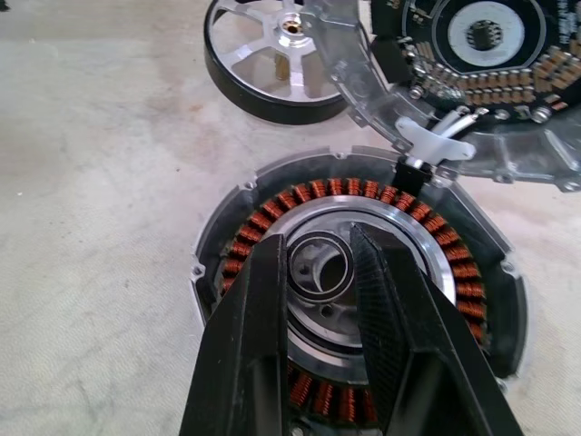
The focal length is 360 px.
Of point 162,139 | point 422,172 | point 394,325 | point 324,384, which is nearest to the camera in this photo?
point 394,325

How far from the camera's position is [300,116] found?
170 mm

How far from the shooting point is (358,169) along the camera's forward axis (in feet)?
0.418

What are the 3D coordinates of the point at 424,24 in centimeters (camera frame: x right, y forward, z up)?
(3.6, 9.1, 5.0)

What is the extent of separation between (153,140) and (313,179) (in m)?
0.088

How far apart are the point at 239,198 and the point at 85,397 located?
79mm

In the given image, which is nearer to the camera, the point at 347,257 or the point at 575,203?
the point at 347,257

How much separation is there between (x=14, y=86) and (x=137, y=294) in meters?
0.166

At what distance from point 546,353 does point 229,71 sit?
16.4cm

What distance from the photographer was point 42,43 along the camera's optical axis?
0.748 feet

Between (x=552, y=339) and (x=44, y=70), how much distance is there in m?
0.281

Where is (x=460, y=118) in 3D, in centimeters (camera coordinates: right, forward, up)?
(5.0, 10.2, 2.9)

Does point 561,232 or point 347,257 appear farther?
point 561,232

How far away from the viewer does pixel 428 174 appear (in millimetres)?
117

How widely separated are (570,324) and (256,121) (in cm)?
14.8

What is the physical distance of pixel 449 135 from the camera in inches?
4.17

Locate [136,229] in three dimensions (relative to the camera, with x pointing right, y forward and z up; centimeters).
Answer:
(-6.0, 14.3, -0.4)

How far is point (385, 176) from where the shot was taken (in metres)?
0.127

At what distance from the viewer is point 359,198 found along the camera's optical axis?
0.387 ft

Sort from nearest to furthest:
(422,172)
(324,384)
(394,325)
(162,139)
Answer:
(394,325)
(324,384)
(422,172)
(162,139)

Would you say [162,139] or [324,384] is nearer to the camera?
[324,384]

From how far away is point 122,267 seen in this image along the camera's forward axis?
0.440ft

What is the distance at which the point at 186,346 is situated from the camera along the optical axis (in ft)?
0.383
